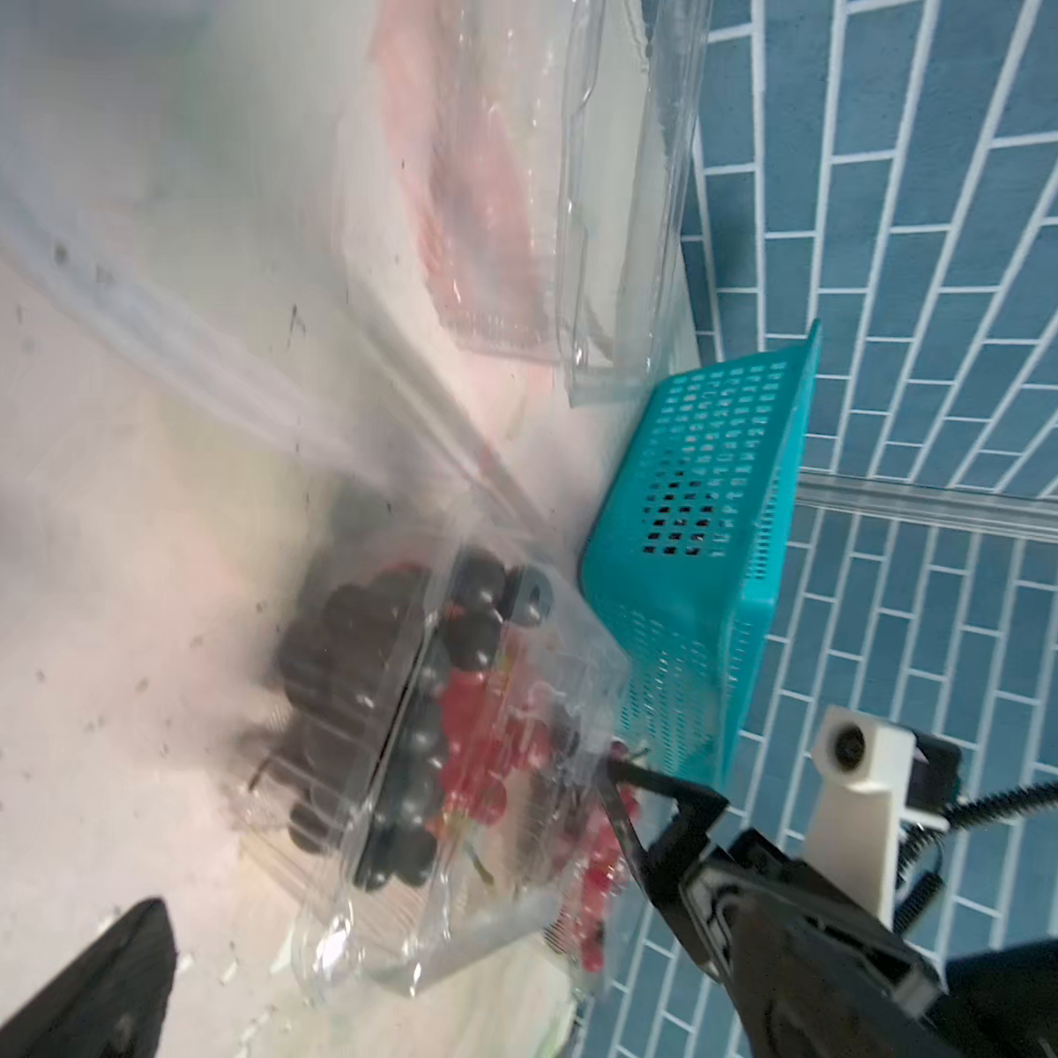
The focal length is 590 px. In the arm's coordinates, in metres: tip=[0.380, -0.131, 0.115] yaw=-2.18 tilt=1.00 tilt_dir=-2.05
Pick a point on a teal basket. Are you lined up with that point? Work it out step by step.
Teal basket: pixel (707, 513)
Spot straight below the gripper: (102, 694)
Error right in the picture ≈ 0.326 m
Error up in the picture ≈ -0.024 m (measured in the arm's xy plane; from this camera angle, the point appears above the landing spot)
Picture right, in the arm's axes = (cos(yaw), sin(yaw)) = (cos(-2.18), sin(-2.18)) = (-0.572, -0.820)
Picture up, in the arm's axes = (-sin(yaw), cos(yaw)) = (0.820, -0.572)
Move = error right × picture right + error up × picture up = 0.326 × (-0.572, -0.820) + (-0.024) × (0.820, -0.572) = (-0.206, -0.254) m
Target = tip + move = (0.380, -0.131) + (-0.206, -0.254) = (0.174, -0.385) m
Distance to move = √((-0.206)² + (-0.254)²) = 0.327 m
Lined up (within 0.02 m)? 0.327 ≥ 0.02, so no
